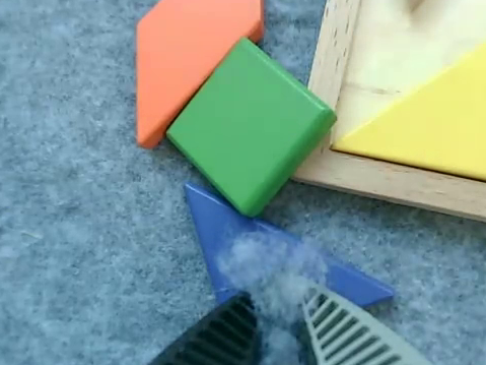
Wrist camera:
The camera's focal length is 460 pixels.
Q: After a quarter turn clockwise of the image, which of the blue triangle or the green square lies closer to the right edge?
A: the green square
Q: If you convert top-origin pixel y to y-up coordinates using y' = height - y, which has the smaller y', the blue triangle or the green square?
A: the blue triangle
